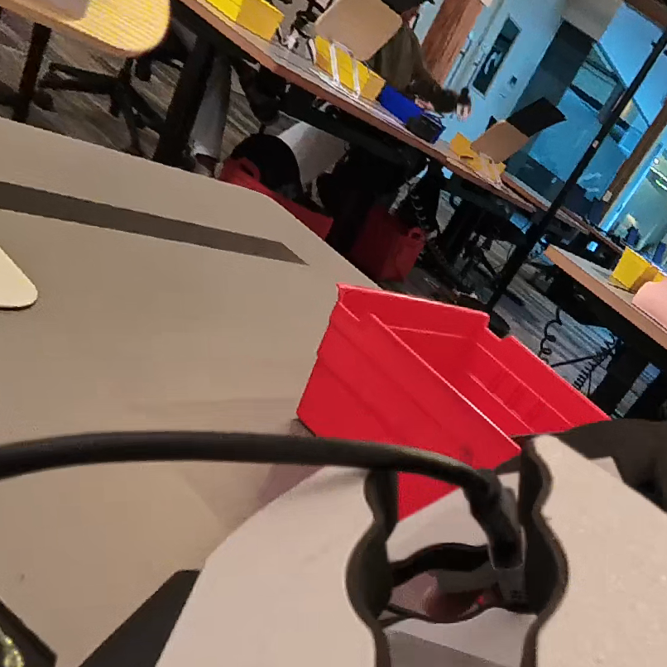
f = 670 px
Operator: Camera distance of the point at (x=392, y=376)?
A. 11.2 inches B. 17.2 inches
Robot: B
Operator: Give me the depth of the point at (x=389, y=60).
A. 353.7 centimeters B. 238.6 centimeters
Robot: A
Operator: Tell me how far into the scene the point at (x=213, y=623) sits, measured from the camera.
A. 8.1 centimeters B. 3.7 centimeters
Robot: A
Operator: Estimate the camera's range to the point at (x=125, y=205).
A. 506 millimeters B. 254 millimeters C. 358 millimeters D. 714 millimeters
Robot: D
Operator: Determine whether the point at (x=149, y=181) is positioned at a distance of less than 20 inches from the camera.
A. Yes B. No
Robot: B
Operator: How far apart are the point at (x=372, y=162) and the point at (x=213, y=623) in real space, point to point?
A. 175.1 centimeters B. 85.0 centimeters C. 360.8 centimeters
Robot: C
